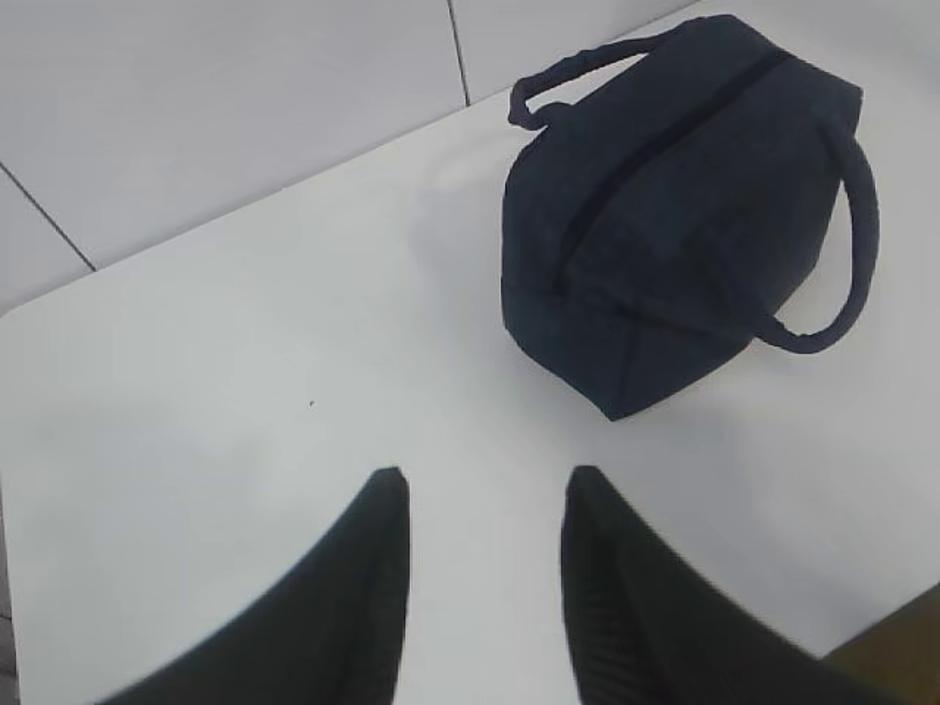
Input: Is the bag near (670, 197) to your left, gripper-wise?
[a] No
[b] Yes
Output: a
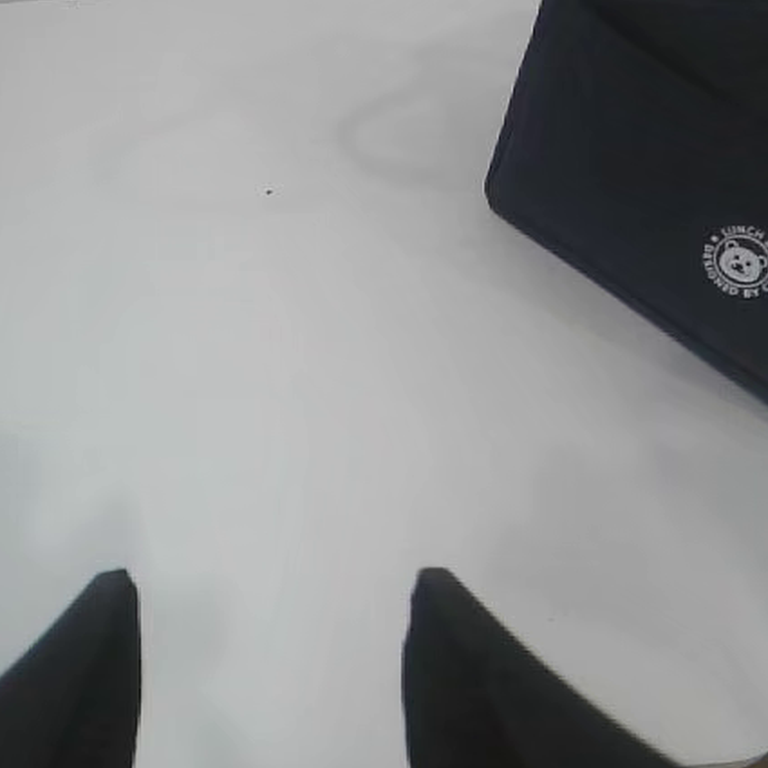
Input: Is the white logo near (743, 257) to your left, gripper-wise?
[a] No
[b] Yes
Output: a
